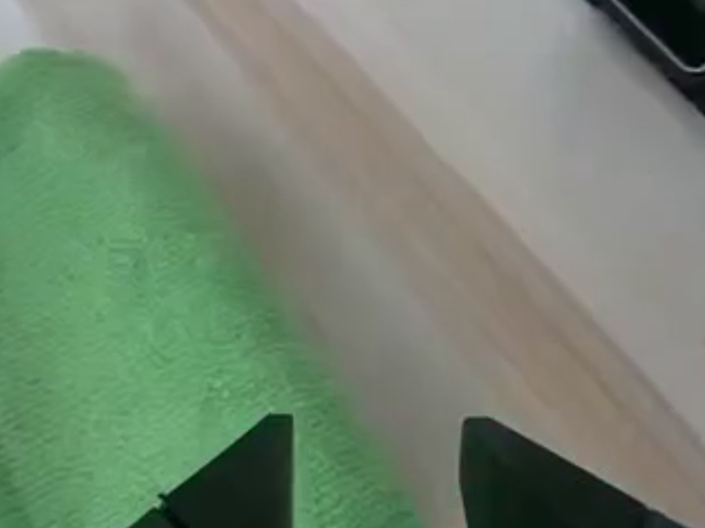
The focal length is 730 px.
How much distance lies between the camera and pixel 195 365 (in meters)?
0.151

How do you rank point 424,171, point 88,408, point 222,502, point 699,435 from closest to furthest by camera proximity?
point 222,502
point 88,408
point 699,435
point 424,171

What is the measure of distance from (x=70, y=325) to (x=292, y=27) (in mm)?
115

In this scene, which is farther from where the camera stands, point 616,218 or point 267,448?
point 616,218

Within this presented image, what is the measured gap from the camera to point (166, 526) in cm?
6.7

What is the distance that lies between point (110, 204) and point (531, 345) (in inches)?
4.28

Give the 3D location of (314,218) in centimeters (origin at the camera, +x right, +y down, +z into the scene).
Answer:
(-1.1, -1.2, 20.0)

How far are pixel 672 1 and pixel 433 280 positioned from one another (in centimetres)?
9.7

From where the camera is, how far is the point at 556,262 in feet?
0.637

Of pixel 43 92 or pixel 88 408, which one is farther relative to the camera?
pixel 43 92

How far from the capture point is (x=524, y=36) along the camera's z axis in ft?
0.722

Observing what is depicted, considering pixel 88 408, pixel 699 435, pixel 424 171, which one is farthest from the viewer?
pixel 424 171

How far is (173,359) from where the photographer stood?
153mm

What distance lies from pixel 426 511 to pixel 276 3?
0.508 ft

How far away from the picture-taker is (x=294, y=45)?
22.1 centimetres

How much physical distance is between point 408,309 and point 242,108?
0.253 feet

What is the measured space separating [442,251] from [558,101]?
0.187 ft

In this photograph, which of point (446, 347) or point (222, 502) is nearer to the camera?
point (222, 502)

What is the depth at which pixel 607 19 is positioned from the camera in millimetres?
223

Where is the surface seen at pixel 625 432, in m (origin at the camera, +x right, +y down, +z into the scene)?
(0.066, 0.041, 0.178)

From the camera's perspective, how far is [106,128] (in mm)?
174

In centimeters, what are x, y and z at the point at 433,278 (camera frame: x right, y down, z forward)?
(2.1, 0.4, 19.3)

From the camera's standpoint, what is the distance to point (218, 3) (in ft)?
0.744
